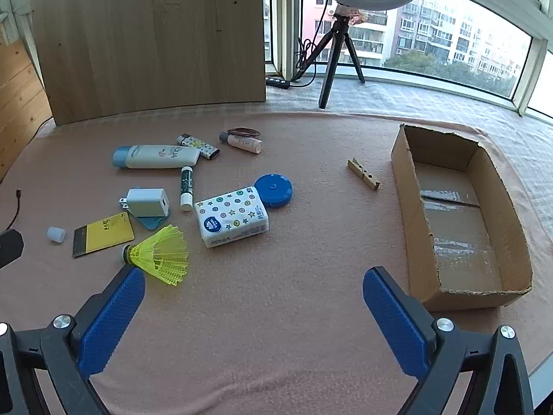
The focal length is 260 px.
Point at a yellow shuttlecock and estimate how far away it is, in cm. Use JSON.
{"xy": [163, 256], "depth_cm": 25.1}
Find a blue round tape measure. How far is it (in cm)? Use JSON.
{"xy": [273, 189], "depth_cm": 32.2}
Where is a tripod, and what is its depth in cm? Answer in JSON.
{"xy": [336, 45], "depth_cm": 42.4}
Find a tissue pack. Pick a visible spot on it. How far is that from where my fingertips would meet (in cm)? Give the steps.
Where the fingertips would meet: pixel (254, 264), depth ≈ 12.9 cm
Tissue pack: pixel (233, 216), depth ≈ 28.0 cm
Ahead = object depth − fingertip depth = 28.0 − 12.9 = 15.1 cm
Right of the fingertips ≈ -2.2 cm
Down from the fingertips ≈ -1.1 cm
Distance = √(ahead² + right² + down²) = √(15.1² + (-2.2)² + (-1.1)²) = 15.3 cm
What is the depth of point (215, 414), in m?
0.17
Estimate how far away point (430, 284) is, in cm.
18.9
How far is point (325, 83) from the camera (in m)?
0.46
